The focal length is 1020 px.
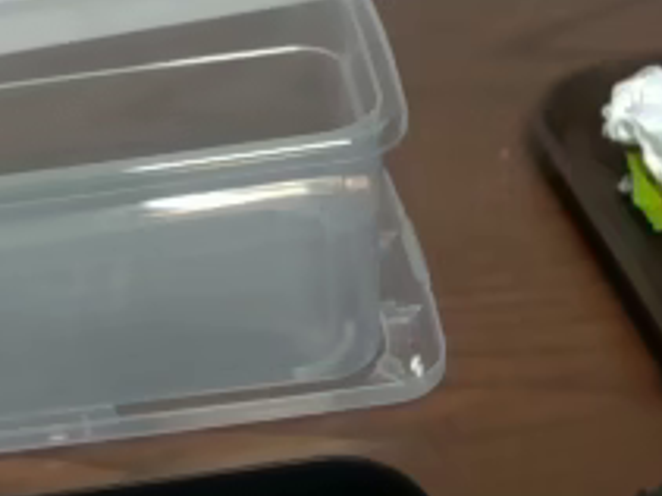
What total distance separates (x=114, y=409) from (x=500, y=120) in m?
0.231

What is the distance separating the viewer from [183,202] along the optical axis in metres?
0.279

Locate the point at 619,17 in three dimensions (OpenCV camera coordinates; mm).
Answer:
(148, -121, 550)

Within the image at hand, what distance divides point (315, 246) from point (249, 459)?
71 millimetres

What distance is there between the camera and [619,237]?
1.262 ft

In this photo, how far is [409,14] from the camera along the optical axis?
1.899 feet

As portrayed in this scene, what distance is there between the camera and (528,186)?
0.431m

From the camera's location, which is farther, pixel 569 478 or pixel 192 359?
pixel 192 359

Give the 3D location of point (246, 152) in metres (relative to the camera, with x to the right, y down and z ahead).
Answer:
(-0.024, -0.026, 0.275)

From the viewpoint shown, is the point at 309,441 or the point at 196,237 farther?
the point at 309,441

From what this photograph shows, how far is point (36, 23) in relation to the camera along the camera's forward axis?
37.0 cm

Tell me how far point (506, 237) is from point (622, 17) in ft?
0.669

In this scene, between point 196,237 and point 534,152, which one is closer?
point 196,237

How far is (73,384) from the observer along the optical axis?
13.10 inches

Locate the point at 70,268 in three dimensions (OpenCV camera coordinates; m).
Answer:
(-0.077, 0.006, 0.295)

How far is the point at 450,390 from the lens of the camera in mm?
341

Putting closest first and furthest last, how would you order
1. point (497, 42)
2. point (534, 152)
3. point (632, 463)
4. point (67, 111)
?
point (632, 463)
point (67, 111)
point (534, 152)
point (497, 42)

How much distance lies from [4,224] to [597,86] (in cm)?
30.3

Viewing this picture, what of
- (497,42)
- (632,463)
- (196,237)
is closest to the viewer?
(196,237)

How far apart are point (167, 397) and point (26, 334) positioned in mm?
52

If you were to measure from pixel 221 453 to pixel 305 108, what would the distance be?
14.2 cm

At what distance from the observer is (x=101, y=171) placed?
0.269 m

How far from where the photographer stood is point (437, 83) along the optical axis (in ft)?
1.680
